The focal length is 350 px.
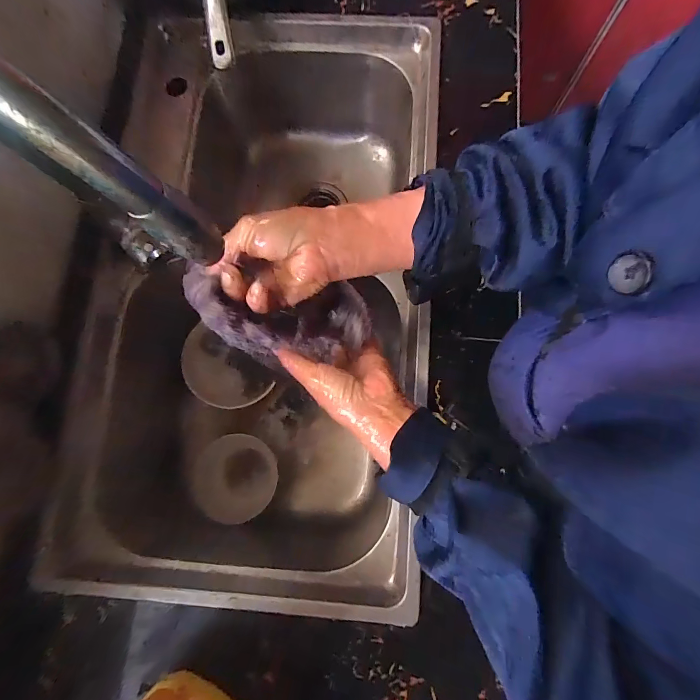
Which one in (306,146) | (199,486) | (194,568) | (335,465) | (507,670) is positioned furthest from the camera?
(306,146)

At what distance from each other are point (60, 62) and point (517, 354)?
0.654 m

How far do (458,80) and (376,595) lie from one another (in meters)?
0.671

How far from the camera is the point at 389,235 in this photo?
11.43 inches

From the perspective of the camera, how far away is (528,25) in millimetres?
1044

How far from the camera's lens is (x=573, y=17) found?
3.317 ft

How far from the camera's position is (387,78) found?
55.4 cm

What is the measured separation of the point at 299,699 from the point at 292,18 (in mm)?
888

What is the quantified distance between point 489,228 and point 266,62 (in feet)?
1.756

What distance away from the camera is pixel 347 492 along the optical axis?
1.856ft

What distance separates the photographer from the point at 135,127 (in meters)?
0.525

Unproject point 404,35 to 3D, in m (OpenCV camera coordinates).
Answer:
(0.080, -0.457, 0.525)

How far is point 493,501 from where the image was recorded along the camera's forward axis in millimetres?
242

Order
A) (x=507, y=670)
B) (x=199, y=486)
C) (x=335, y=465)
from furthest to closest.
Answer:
(x=335, y=465)
(x=199, y=486)
(x=507, y=670)

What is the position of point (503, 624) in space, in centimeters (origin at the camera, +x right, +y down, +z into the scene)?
(9.5, 16.9, 21.3)

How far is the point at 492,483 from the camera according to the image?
0.253 meters

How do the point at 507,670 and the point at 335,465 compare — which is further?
the point at 335,465

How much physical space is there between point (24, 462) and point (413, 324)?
505mm

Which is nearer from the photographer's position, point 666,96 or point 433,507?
point 666,96

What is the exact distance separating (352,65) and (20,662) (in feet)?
3.031

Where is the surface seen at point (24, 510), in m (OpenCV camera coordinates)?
(-0.390, 0.194, 0.430)

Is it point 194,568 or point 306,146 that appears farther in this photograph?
point 306,146

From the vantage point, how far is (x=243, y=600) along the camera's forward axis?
1.198 feet
